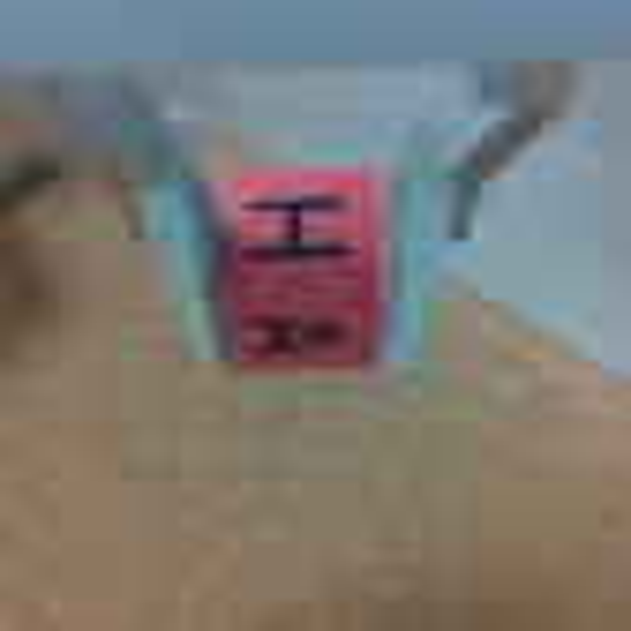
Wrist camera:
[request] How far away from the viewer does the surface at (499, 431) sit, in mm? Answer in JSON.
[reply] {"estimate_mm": 356}
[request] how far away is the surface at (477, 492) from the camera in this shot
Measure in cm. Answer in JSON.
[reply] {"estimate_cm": 34.2}
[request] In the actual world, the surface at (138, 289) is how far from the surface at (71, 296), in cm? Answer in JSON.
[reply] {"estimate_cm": 3.3}
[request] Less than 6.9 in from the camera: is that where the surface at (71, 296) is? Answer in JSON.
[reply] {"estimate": false}
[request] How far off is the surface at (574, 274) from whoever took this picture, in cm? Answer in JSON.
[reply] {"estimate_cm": 36.6}
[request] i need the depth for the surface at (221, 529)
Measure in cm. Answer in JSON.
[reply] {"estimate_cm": 33.6}
